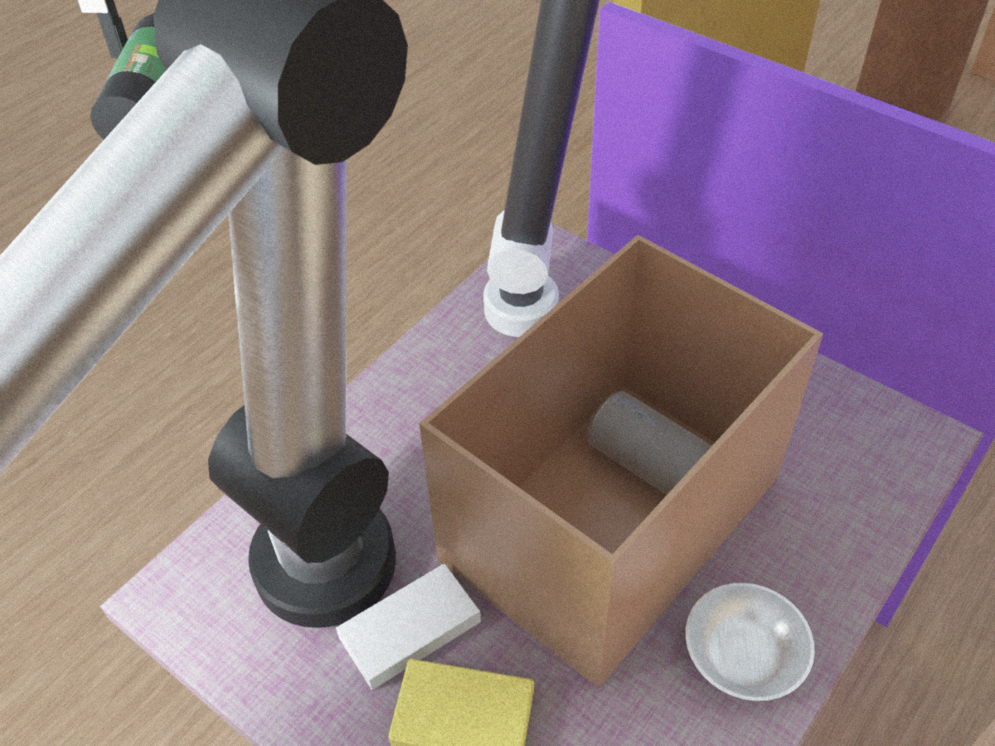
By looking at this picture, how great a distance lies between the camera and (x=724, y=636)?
0.95 m

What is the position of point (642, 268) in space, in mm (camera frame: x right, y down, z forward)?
(141, -102, 1002)

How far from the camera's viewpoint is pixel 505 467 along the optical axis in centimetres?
100.9

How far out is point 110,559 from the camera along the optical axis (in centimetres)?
178.4

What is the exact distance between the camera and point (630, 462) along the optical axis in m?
1.03

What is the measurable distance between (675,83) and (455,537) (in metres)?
0.64

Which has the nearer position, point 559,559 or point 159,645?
point 559,559

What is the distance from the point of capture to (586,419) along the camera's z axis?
111.0 cm

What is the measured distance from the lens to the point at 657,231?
142.4 cm

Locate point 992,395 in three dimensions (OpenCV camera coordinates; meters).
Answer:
(0.597, 0.027, 1.237)

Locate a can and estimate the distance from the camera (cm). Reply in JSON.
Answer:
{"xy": [644, 441], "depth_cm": 101.9}

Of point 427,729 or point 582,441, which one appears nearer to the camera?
point 427,729

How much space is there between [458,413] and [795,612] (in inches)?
14.14

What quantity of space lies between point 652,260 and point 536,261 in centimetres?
16.7

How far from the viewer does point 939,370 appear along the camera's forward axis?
126.5 centimetres

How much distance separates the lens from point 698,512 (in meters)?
0.88

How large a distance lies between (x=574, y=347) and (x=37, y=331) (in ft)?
1.73

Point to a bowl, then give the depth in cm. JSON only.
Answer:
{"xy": [749, 641], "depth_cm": 94.2}

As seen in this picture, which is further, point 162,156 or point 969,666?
point 969,666
